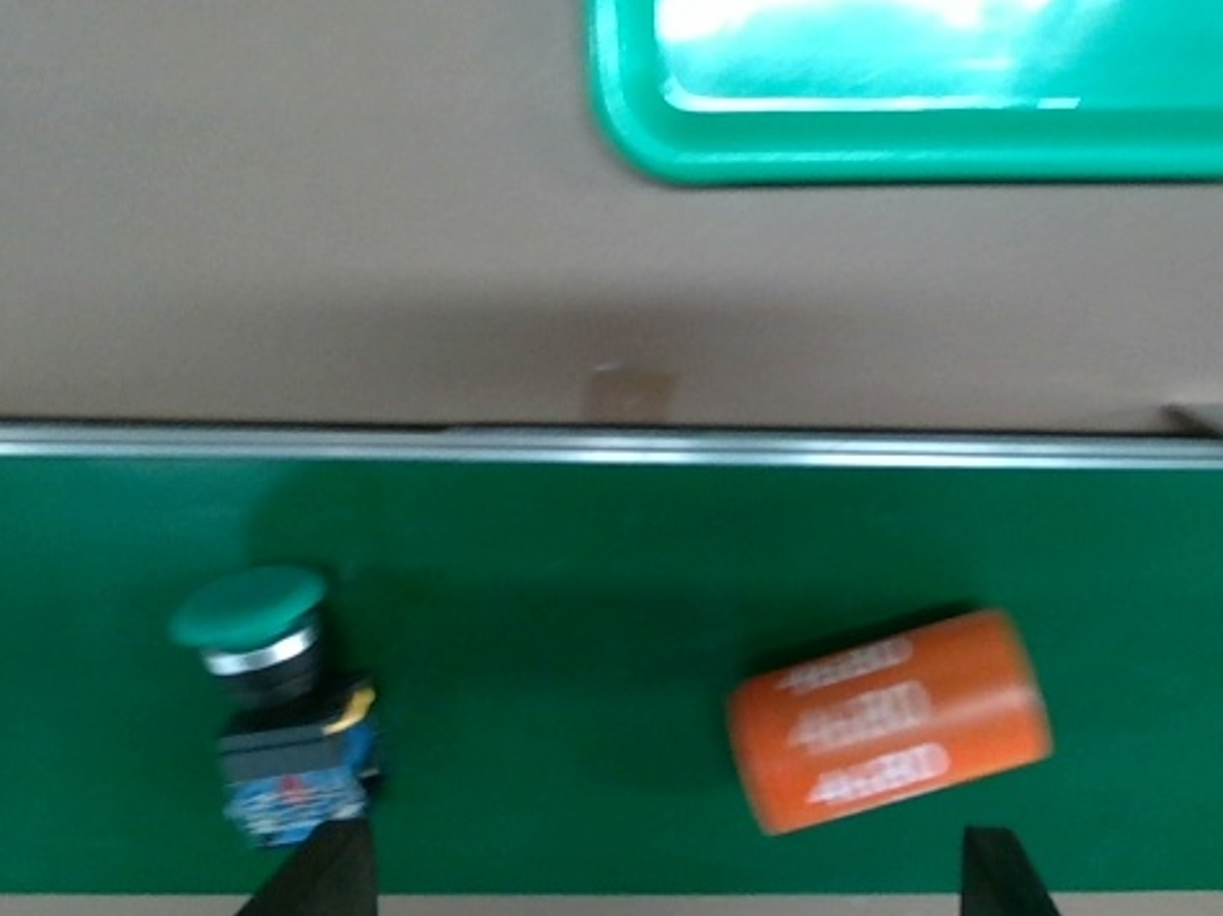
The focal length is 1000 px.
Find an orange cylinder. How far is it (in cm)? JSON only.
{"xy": [890, 720], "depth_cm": 28.0}
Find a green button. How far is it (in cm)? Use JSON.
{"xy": [272, 689], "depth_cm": 28.5}
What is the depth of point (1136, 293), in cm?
34.0
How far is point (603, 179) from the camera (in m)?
0.33
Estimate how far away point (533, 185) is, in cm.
32.5
